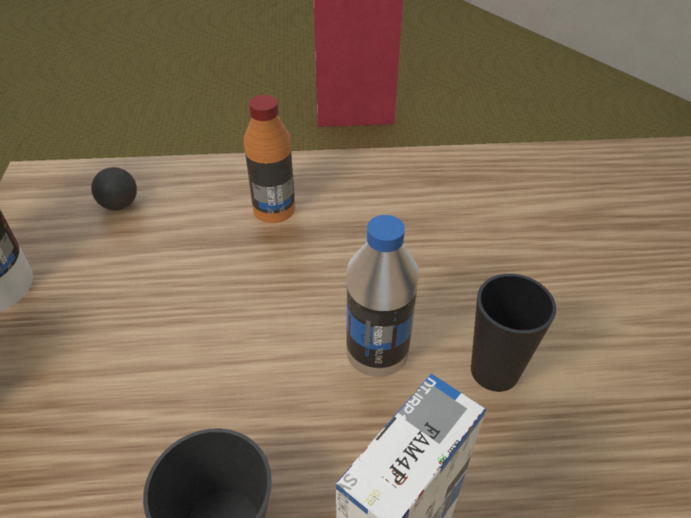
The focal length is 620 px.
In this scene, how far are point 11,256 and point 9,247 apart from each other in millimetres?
11

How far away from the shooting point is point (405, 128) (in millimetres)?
2251

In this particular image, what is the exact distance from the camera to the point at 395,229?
492 mm

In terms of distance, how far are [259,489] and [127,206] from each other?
0.411 m

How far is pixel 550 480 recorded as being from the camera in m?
0.521

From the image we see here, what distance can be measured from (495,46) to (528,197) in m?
2.125

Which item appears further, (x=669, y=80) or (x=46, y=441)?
(x=669, y=80)

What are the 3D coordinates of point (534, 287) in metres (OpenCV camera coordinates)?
(0.164, 0.024, 0.541)

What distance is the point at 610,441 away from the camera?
546 mm

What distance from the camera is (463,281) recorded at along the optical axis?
0.676 meters

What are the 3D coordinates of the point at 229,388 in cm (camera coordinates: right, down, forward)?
(-10.8, 12.1, 58.2)

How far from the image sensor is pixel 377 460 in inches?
13.35

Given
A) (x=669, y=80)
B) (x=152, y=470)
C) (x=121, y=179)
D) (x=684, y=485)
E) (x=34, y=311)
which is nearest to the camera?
(x=152, y=470)

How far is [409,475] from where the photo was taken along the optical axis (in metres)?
0.333

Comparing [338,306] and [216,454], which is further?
[338,306]

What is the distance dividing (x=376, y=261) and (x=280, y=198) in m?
0.248

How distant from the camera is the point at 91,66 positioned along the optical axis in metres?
2.545
